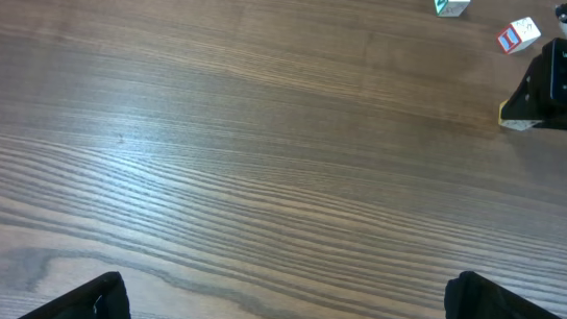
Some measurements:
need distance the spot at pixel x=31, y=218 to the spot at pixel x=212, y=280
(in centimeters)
19.6 centimeters
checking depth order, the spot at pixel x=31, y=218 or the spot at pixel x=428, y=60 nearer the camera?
The spot at pixel x=31, y=218
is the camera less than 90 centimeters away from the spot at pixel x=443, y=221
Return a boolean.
True
